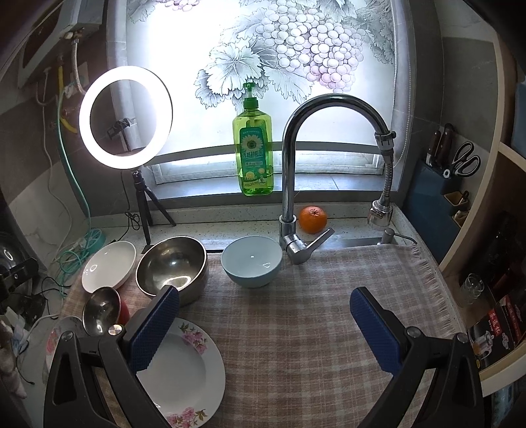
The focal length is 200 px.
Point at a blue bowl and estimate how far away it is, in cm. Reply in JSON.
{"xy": [251, 260], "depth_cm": 38.9}
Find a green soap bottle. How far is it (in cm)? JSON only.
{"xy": [252, 125], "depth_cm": 40.9}
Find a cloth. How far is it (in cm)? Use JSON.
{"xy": [300, 363], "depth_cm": 26.0}
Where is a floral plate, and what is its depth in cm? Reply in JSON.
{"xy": [183, 379], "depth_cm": 22.9}
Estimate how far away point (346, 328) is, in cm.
29.4
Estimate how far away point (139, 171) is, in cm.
44.6
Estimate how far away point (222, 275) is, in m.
0.401
